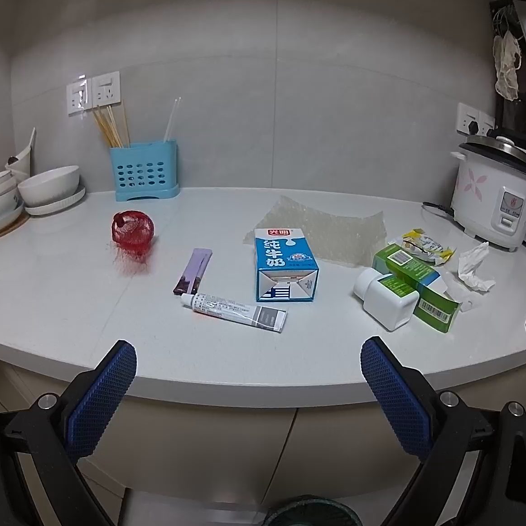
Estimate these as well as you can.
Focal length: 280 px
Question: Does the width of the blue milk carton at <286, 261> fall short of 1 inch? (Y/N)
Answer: N

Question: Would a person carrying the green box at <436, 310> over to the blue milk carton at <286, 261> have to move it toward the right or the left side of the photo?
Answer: left

